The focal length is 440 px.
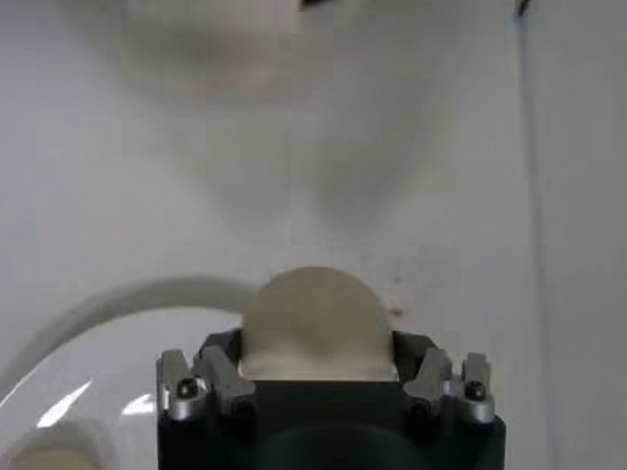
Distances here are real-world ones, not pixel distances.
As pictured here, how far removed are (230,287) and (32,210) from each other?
185mm

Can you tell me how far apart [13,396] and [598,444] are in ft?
1.793

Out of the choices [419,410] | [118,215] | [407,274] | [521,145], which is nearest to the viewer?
[419,410]

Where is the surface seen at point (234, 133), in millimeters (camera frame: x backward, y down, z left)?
(-416, -98, 76)

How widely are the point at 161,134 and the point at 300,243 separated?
166 mm

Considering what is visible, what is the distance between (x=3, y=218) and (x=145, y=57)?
19.4 cm

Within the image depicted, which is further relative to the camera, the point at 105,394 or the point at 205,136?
the point at 205,136

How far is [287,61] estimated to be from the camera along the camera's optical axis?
1.437ft

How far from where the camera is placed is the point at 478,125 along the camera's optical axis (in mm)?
475

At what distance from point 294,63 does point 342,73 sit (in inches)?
1.98

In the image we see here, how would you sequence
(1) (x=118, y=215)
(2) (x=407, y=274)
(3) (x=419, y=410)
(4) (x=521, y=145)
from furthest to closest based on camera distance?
(4) (x=521, y=145) > (2) (x=407, y=274) > (1) (x=118, y=215) > (3) (x=419, y=410)

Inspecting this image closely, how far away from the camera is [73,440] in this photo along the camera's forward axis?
13.55 inches

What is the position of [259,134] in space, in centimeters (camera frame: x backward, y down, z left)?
(-42.1, -9.7, 5.3)

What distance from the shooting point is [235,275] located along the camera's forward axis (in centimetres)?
39.9

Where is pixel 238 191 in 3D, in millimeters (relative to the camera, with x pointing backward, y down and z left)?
(-409, -41, 71)

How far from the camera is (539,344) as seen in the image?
45.2 centimetres

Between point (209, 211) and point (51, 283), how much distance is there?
0.148 m

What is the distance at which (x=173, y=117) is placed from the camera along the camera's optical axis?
0.405 meters

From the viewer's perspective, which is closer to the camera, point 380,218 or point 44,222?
point 44,222

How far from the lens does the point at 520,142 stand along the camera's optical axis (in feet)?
1.569

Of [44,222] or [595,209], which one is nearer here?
[44,222]

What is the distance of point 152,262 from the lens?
384 millimetres

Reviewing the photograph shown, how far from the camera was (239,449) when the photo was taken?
130mm
